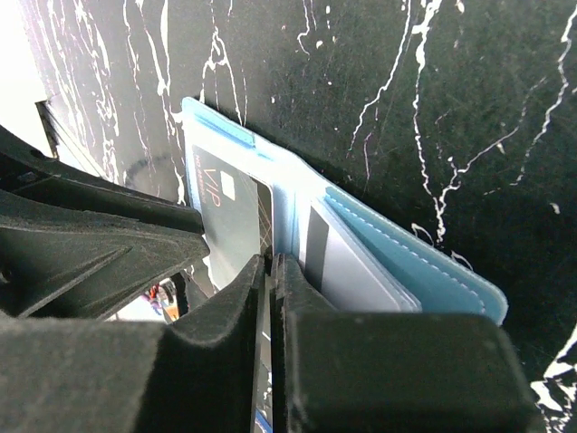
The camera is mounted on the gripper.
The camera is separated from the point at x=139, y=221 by 16 cm.
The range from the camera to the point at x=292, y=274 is 11 cm.
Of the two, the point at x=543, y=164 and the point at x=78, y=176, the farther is the point at x=78, y=176.
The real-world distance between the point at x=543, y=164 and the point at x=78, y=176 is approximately 17 cm.
